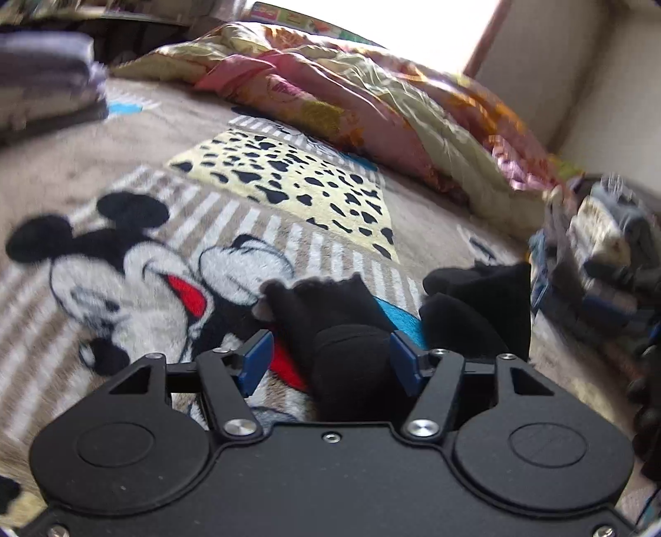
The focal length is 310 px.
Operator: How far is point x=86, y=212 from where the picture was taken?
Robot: about 200 millimeters
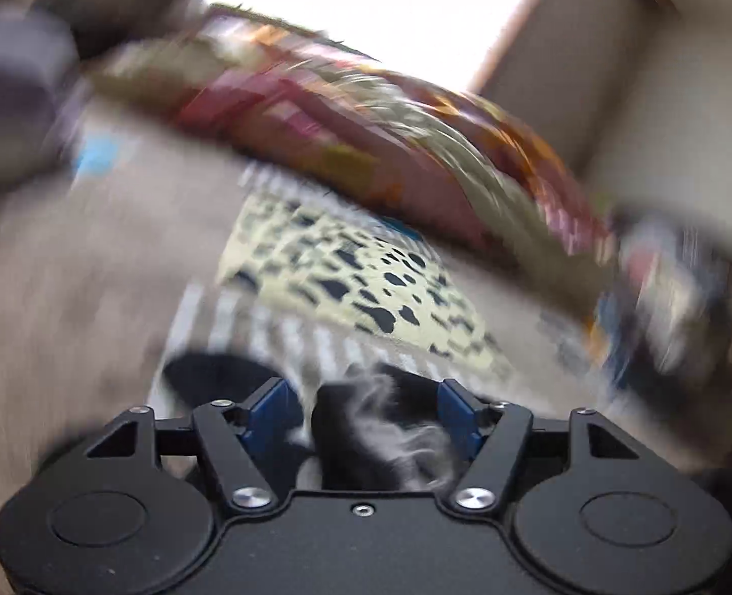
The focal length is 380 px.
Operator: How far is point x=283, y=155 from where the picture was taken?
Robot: about 635 millimeters
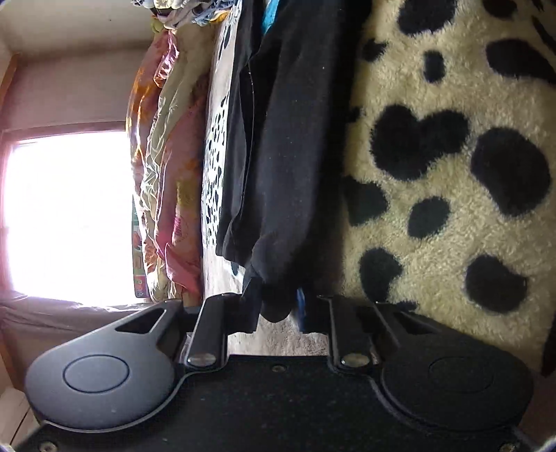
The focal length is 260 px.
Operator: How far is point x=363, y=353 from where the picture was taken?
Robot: about 61 millimeters
